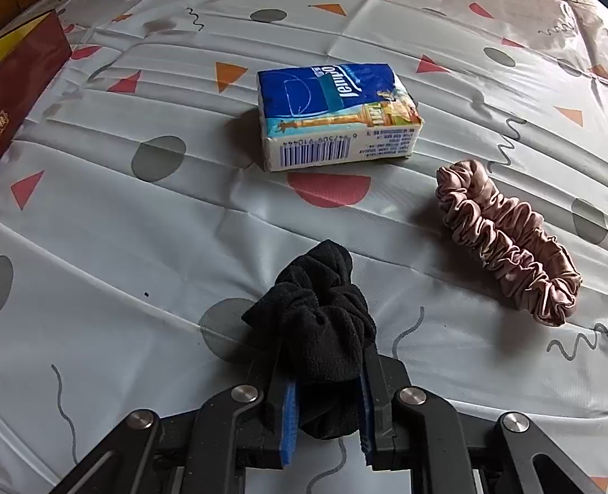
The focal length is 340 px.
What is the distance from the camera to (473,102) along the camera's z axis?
186 mm

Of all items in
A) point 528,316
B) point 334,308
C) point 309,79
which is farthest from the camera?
point 309,79

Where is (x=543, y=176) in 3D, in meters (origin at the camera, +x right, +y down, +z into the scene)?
(0.137, -0.041, 0.157)

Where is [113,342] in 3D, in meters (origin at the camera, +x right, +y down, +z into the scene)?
(-0.076, 0.038, 0.115)

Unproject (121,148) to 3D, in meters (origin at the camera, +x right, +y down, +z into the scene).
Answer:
(-0.100, -0.053, 0.161)

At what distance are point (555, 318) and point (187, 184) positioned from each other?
17.0 cm

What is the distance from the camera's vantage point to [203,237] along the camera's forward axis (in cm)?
13.9

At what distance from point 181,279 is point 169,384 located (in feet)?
0.136

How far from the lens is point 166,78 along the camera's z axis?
0.191m

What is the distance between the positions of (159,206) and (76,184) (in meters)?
0.058

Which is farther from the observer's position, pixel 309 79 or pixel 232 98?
pixel 232 98

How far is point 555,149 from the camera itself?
0.169m

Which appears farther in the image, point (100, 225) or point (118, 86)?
point (118, 86)

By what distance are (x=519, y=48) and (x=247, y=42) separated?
0.812 feet

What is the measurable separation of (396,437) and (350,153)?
0.121 metres

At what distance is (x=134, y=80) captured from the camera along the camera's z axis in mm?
191

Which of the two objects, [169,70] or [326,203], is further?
[169,70]

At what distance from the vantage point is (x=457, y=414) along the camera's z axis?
6.8cm

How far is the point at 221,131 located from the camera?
167mm

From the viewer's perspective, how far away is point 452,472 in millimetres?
50

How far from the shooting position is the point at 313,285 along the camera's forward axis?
10.7 centimetres

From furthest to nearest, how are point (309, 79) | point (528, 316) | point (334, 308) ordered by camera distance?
point (309, 79) → point (528, 316) → point (334, 308)

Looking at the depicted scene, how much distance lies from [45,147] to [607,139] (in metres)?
0.406
